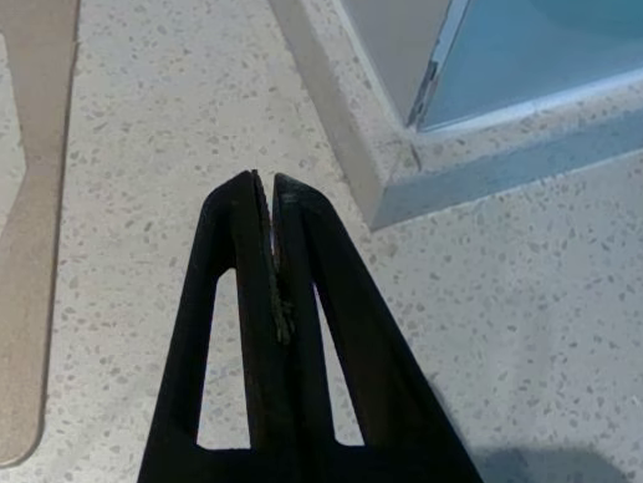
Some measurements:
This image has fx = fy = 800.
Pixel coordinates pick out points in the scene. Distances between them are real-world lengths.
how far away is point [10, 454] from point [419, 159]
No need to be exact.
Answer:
19 cm.
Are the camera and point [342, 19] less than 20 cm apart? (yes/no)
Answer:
No.
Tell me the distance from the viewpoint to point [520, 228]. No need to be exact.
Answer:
36 cm.
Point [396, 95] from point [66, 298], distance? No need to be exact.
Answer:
15 cm.
